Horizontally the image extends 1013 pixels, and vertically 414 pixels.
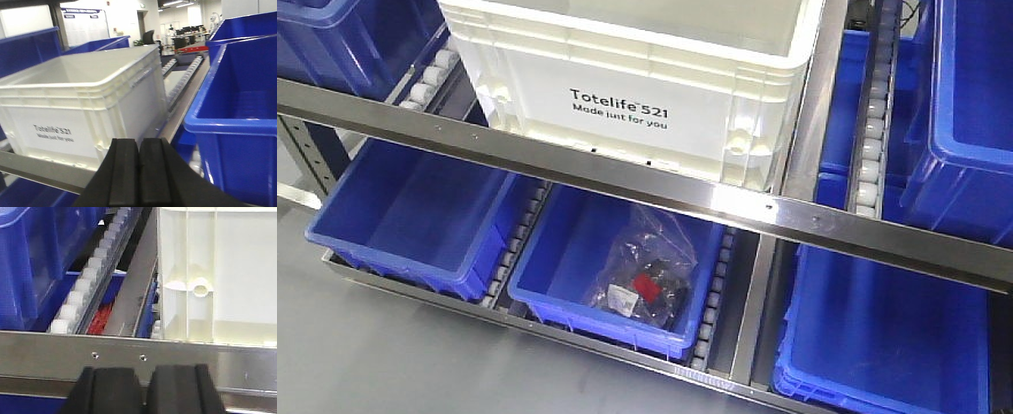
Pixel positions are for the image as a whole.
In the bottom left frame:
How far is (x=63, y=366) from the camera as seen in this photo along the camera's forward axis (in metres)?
0.53

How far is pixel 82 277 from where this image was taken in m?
0.70

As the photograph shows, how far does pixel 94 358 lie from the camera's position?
20.02 inches

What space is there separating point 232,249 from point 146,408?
1.176ft

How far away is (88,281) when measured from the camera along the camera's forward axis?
676 millimetres

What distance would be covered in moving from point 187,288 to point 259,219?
94 mm

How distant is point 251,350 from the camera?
1.458ft

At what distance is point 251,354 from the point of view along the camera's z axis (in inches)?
17.73

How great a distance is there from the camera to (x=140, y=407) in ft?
0.34

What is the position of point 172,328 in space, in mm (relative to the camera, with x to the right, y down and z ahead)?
(34, 18, 499)

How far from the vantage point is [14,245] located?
53.4 centimetres

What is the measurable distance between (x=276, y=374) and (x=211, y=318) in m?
0.08

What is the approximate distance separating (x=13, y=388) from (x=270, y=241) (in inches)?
12.75

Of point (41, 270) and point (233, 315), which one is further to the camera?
point (41, 270)

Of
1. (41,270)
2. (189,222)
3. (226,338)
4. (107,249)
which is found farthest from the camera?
(107,249)

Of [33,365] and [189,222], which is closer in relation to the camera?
[189,222]

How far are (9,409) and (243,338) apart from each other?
677 mm

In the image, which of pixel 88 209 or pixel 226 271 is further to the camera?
pixel 88 209

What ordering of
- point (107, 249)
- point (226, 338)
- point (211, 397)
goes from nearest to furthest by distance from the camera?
point (211, 397) → point (226, 338) → point (107, 249)

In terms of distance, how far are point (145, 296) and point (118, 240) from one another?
287 mm

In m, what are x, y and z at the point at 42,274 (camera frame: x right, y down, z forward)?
(-0.123, -0.047, 0.620)

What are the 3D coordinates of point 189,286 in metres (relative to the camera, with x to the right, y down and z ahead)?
(0.050, -0.024, 0.468)

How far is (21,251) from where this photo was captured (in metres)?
0.55
